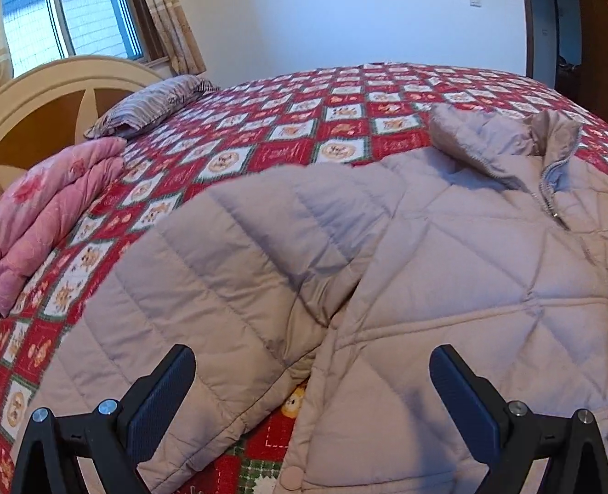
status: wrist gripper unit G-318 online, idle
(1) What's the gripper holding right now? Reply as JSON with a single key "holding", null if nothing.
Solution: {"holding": null}
(2) Camera distance of the surface at (534, 191)? Tell me briefly.
Solution: 23.6 centimetres, roughly.
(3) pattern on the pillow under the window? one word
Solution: striped
(4) Which is nearer in depth, the jacket near (423, 270) or the surface at (461, 361)? Tell me briefly.
Solution: The surface at (461, 361).
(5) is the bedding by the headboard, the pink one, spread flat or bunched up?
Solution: bunched up
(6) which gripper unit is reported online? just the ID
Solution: G-318
